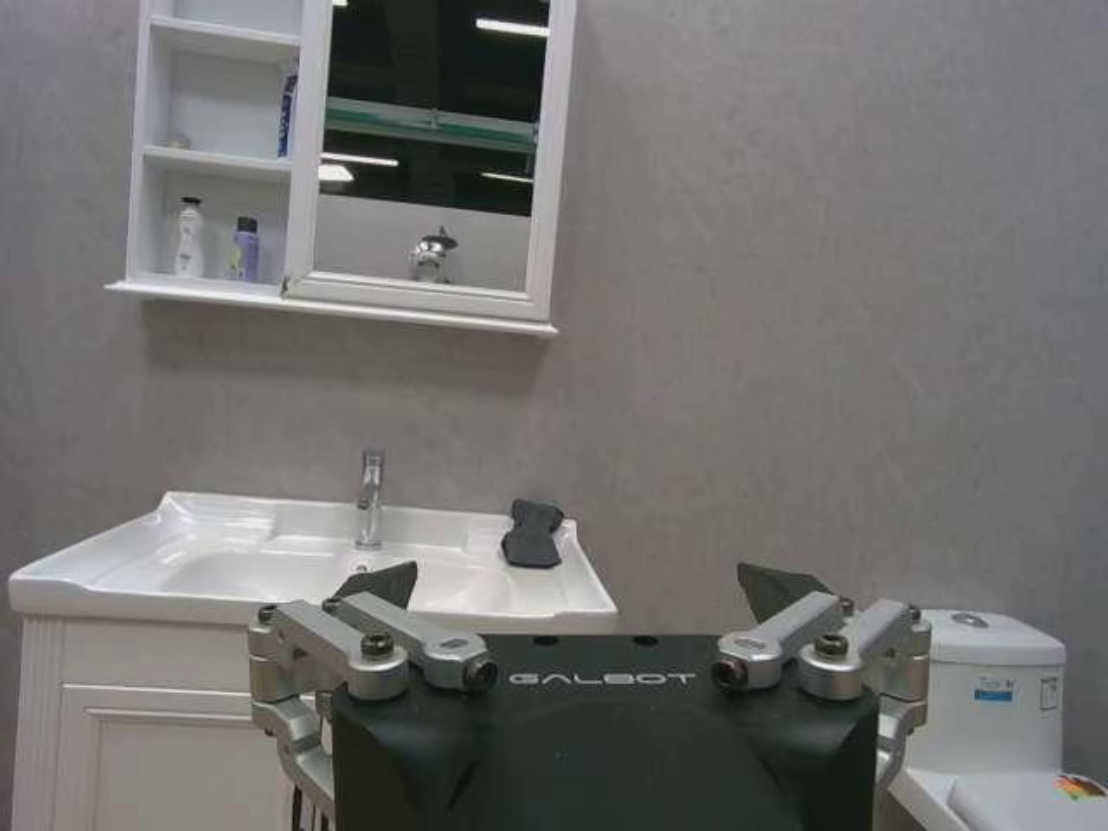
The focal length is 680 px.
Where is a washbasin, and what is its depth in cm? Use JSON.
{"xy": [205, 558], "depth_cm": 115.0}
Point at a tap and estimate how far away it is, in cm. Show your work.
Location: (367, 541)
Edge pixels: (368, 549), (372, 447)
Span in pixels = √((372 − 368)² + (549 − 447)²) = 102 px
True span ≈ 19.5 cm
Distance from the camera = focal length × true span ÷ span in pixels = 680 × 19.5 ÷ 102 = 130.0 cm
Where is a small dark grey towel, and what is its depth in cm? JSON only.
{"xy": [528, 546], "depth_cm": 126.1}
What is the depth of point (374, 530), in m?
1.274
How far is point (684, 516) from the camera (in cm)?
141.6
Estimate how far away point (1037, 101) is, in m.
1.433
